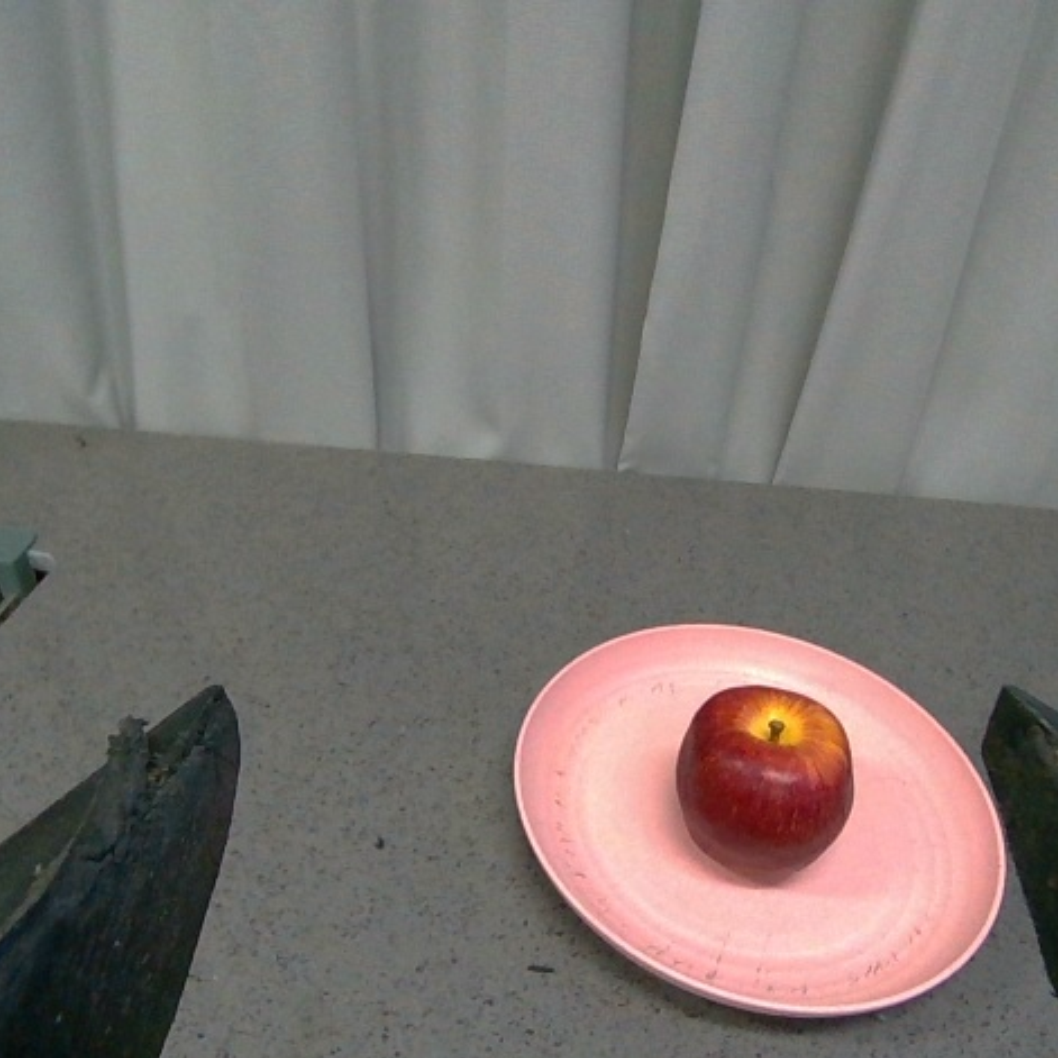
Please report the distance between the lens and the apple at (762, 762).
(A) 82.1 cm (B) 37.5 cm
B
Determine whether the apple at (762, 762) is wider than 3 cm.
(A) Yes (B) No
A
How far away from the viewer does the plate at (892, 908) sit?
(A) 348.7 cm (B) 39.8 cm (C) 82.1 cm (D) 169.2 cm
B
